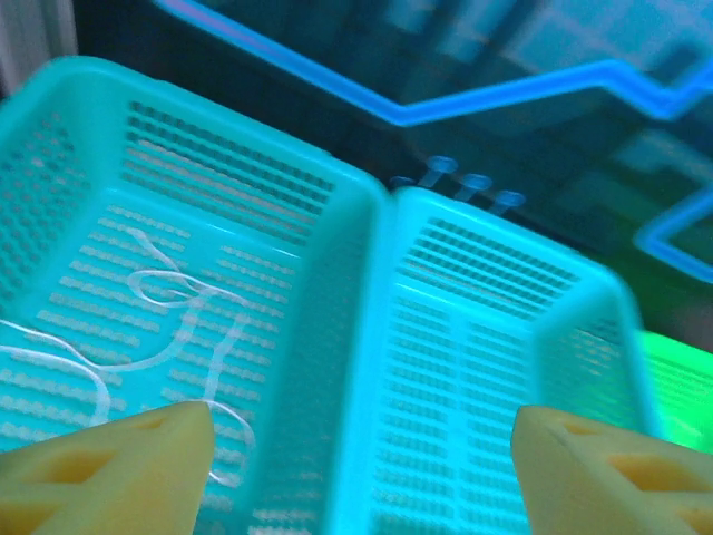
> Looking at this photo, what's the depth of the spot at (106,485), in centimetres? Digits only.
6.1
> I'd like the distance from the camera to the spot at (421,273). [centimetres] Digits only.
44.6
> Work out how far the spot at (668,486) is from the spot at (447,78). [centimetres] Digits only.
31.2
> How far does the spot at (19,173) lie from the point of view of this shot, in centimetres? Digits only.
27.2
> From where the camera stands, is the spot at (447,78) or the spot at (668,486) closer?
spot at (668,486)
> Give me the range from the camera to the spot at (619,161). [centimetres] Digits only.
35.3
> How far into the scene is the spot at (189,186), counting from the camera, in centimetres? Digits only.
37.6
